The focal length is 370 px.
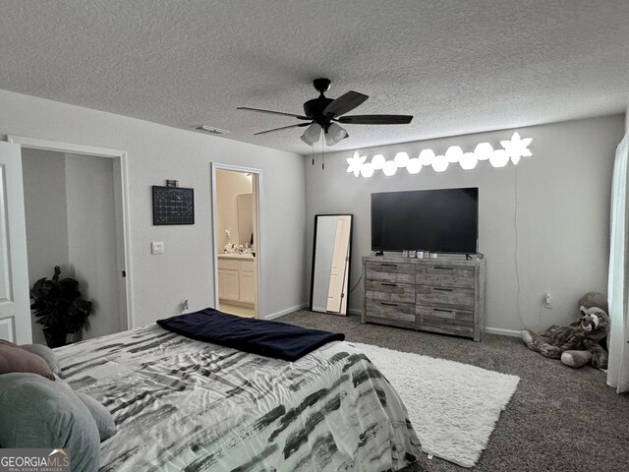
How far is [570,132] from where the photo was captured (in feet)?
13.4

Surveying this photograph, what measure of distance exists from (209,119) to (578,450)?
3973 mm

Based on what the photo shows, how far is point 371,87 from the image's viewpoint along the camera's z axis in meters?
2.92

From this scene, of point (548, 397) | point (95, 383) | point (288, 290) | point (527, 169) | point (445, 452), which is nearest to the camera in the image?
point (95, 383)

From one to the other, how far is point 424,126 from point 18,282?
4102 mm

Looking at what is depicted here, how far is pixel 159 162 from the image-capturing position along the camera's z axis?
3994 mm

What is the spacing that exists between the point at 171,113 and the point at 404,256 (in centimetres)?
325

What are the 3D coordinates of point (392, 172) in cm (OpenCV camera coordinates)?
(107, -87, 505)

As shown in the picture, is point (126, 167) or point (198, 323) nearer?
point (198, 323)

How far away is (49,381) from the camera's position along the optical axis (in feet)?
4.15

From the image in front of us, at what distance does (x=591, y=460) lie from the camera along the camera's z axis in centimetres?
217

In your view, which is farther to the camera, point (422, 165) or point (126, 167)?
point (422, 165)

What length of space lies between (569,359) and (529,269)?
3.93 ft

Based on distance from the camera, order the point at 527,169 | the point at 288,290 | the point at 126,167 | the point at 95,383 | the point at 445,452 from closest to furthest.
1. the point at 95,383
2. the point at 445,452
3. the point at 126,167
4. the point at 527,169
5. the point at 288,290

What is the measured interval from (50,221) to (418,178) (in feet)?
15.0

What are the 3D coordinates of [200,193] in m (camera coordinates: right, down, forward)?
(-1.37, -0.51, 4.43)

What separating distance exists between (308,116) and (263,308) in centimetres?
326

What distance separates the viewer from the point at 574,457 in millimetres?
2195

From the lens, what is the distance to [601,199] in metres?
3.97

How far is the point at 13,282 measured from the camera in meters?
2.79

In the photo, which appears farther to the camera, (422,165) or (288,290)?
(288,290)

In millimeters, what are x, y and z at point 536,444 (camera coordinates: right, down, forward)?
(1395, 1314, 2322)

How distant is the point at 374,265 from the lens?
4996 millimetres
